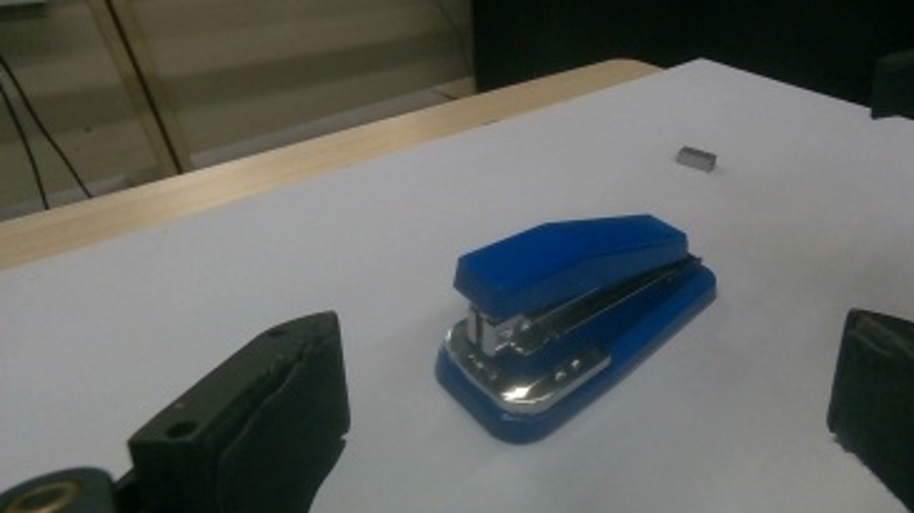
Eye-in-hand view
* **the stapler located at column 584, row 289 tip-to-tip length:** 11.3 cm.
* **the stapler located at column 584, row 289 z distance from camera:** 19.7 cm.
